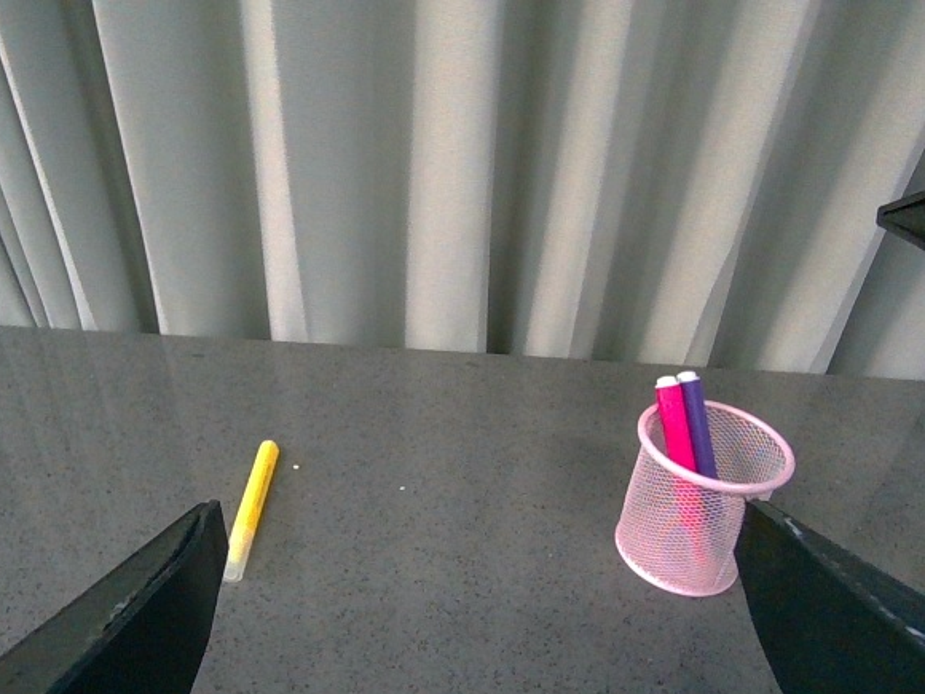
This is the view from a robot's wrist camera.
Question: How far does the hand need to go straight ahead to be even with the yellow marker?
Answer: Something like 26.3 centimeters.

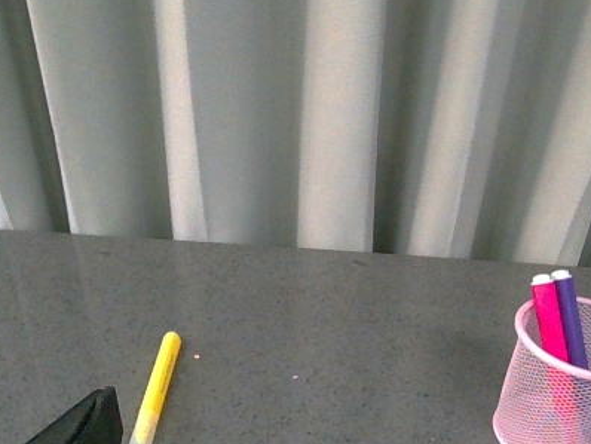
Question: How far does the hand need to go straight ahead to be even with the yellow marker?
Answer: Something like 22.6 centimeters.

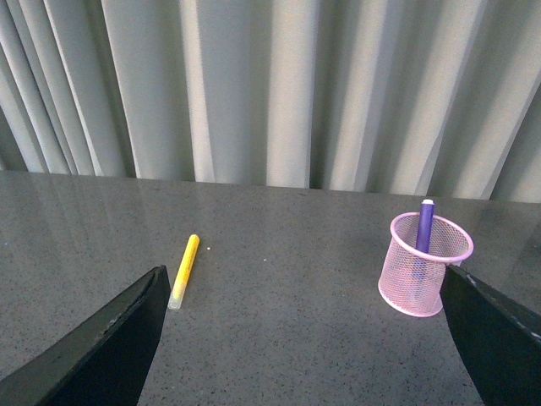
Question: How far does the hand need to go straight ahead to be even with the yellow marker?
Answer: Something like 22.6 centimeters.

